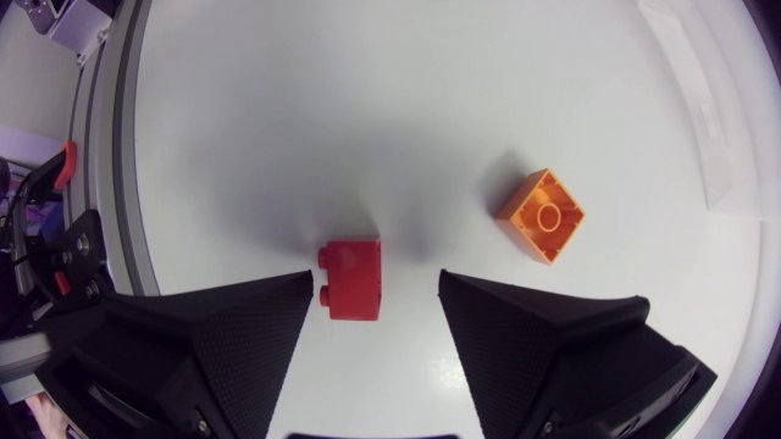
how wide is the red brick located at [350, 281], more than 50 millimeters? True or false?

false

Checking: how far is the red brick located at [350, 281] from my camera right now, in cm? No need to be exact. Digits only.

10

